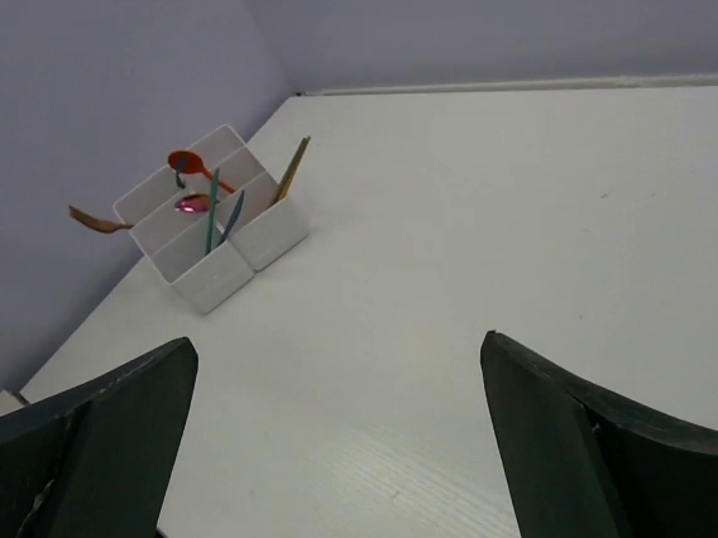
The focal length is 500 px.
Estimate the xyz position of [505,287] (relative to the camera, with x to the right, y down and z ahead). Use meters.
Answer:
(0.146, 0.019, 0.503)

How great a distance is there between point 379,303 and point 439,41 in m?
0.459

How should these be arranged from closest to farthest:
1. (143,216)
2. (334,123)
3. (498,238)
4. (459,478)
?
(459,478) < (498,238) < (143,216) < (334,123)

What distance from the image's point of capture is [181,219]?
0.667 meters

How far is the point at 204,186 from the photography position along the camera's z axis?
65.9 centimetres

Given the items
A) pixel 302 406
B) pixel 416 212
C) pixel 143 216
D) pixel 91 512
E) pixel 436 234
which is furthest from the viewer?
pixel 143 216

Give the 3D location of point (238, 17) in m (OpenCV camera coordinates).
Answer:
(-0.217, -0.453, 0.901)

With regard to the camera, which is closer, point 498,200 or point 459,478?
point 459,478

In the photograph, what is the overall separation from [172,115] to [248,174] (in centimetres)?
25.6

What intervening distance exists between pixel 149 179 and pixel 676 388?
2.088ft

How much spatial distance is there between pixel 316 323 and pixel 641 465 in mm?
507

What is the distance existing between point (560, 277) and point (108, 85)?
0.697m

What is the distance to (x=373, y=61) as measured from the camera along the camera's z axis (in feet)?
2.858

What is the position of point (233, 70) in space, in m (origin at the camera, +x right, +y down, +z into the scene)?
(-0.230, -0.363, 0.914)

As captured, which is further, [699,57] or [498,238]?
[699,57]

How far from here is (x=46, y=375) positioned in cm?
68.4

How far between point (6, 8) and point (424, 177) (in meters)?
0.583

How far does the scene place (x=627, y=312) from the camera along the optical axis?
1.429 feet

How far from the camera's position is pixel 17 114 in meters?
0.672

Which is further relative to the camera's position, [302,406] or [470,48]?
[470,48]

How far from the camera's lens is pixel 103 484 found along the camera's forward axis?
9.3cm

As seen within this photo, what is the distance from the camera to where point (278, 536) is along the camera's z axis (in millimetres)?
419

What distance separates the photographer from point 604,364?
16.27 inches
